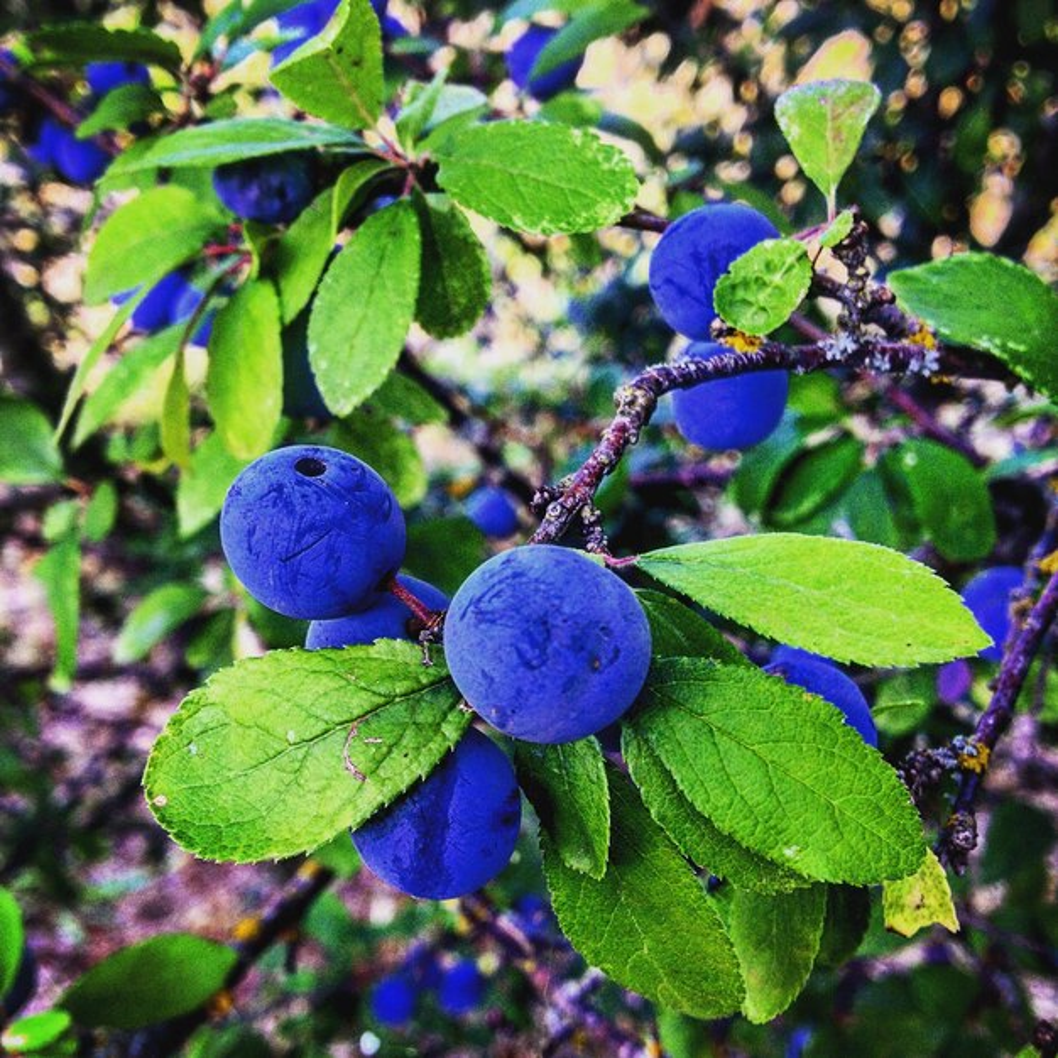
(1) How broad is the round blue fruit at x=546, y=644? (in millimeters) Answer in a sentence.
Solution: My estimate is 14 mm.
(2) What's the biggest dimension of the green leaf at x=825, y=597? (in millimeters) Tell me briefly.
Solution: 26 mm or so.
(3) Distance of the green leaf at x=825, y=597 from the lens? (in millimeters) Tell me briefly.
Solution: 91 mm.
